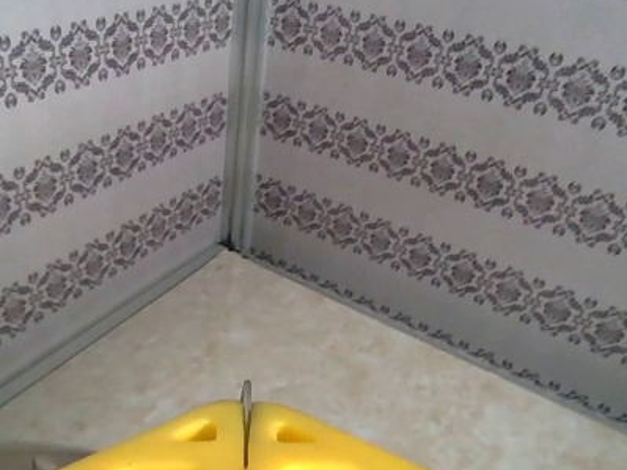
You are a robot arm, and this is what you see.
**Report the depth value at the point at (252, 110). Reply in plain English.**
The depth is 89.6 cm.

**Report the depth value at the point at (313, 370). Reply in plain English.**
The depth is 75.8 cm.

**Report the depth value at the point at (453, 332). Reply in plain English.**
The depth is 89.1 cm.

